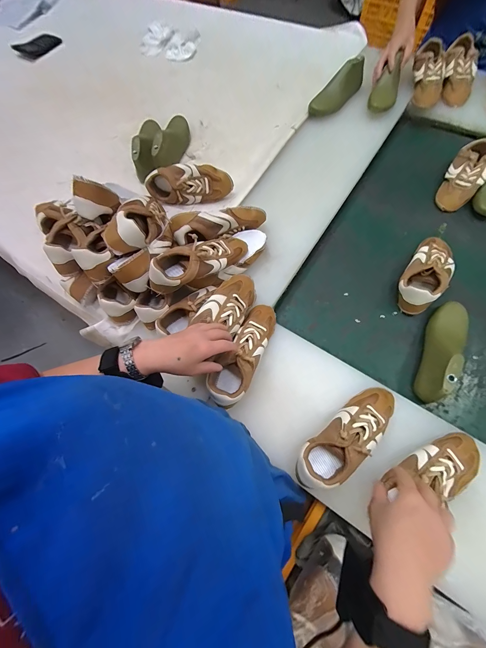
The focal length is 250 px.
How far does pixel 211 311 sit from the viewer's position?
0.482 metres

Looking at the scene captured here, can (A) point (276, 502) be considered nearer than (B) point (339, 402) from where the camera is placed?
Yes

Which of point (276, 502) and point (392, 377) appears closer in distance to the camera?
point (276, 502)

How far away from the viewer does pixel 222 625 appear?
133 millimetres

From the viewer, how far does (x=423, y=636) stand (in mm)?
227

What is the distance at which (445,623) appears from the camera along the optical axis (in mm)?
365

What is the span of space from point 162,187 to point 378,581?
2.888 feet

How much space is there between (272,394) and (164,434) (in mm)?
324

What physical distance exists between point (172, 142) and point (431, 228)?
75.3cm

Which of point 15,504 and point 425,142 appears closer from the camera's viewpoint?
point 15,504

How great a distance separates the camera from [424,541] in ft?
0.865

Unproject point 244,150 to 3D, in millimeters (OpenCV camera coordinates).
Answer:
(4, -515, 754)

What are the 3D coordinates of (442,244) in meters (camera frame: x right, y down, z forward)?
(0.486, -0.194, 0.619)

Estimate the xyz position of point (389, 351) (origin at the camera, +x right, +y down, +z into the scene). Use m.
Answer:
(0.330, 0.062, 0.572)

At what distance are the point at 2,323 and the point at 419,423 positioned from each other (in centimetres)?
210.3

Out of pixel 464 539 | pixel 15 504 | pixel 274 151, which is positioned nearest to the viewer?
pixel 15 504

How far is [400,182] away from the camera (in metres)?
0.736

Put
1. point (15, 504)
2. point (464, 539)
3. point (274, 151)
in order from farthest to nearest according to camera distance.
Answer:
point (274, 151) > point (464, 539) > point (15, 504)

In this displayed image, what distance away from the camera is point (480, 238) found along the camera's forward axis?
664 mm

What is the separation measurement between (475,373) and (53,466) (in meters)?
0.726

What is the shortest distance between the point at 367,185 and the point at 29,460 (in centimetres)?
91.0

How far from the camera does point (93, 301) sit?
24.15 inches

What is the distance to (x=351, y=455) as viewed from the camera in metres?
0.401
